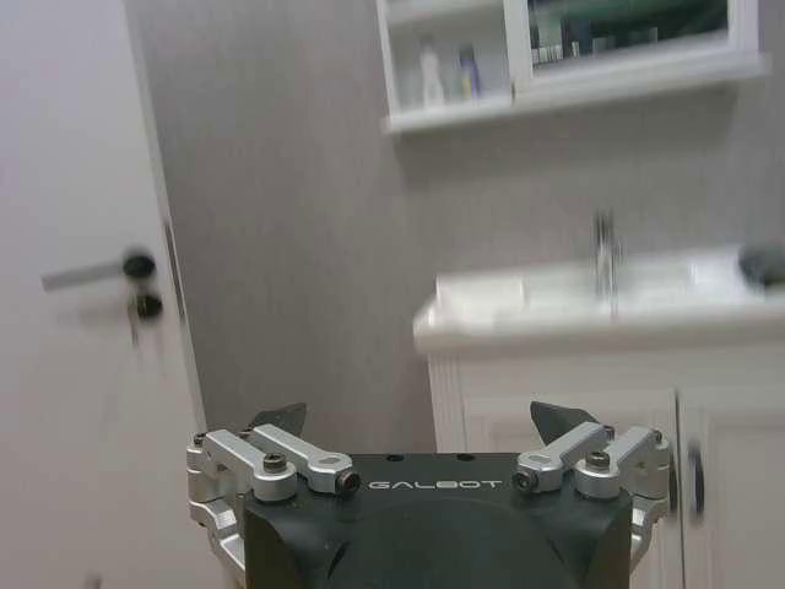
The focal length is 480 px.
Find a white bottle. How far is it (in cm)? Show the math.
Position in the image: (429, 60)
Opposite edges: (429, 37), (434, 105)
Span in pixels = √((434 − 429)² + (105 − 37)²) = 68 px
Real span ≈ 15.4 cm
Depth = focal length × real span ÷ span in pixels = 480 × 15.4 ÷ 68 = 108.7 cm
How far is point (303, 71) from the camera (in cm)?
117.5
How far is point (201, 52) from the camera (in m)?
1.21
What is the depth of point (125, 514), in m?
0.63
